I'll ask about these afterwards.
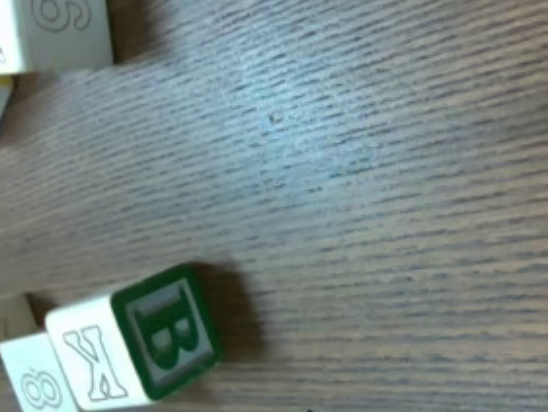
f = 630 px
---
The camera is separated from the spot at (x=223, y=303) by 0.175 metres.
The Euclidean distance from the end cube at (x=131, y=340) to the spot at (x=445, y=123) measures 0.090 metres.
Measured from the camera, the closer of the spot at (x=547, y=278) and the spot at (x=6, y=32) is the spot at (x=547, y=278).
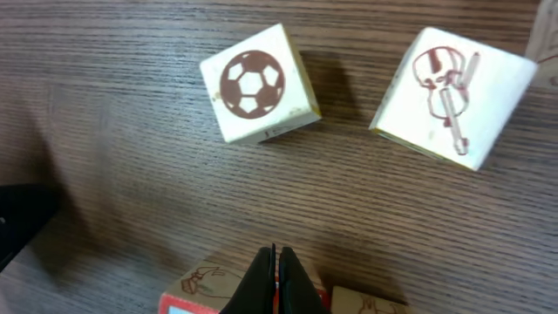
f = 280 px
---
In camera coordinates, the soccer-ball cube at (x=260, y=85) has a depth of 0.087 metres.
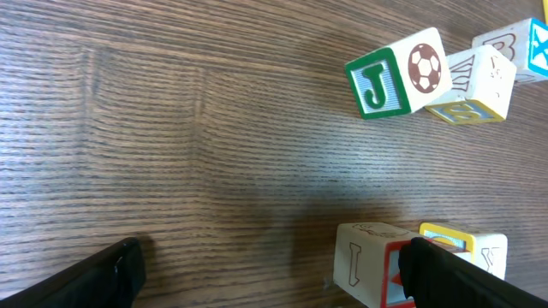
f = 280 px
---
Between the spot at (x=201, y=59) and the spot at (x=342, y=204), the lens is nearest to the spot at (x=201, y=59).
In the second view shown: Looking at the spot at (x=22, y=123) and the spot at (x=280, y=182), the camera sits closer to the spot at (x=280, y=182).
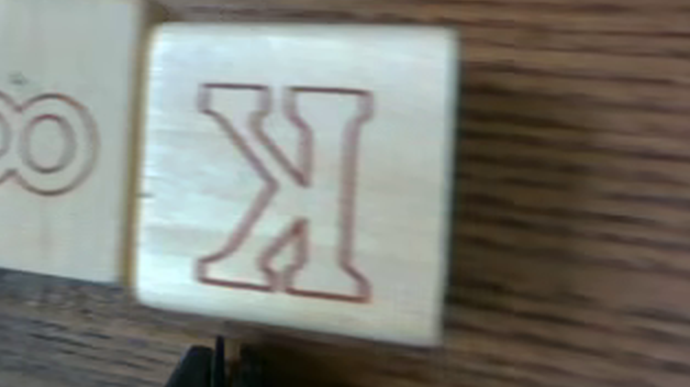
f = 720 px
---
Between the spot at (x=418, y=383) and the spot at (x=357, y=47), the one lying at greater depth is the spot at (x=418, y=383).
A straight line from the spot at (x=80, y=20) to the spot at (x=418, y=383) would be 0.062 metres long.
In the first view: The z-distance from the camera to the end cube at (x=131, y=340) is 0.157 metres.
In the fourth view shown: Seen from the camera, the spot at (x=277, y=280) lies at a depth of 0.069 metres.
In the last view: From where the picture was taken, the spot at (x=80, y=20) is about 0.070 metres away.
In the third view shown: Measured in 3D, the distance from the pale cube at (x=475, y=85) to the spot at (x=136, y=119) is 0.154 metres.
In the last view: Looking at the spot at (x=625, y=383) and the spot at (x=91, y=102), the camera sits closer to the spot at (x=91, y=102).
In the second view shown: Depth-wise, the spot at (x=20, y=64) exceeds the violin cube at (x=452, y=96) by 0.080 metres.
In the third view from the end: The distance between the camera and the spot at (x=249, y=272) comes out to 0.073 metres.
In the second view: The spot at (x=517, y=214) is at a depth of 0.097 metres.
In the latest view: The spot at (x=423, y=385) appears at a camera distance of 0.097 metres.
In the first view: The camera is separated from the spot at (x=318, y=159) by 0.146 metres.
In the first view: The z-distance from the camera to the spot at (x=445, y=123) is 0.126 metres.
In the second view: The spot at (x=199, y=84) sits 0.126 metres from the camera.
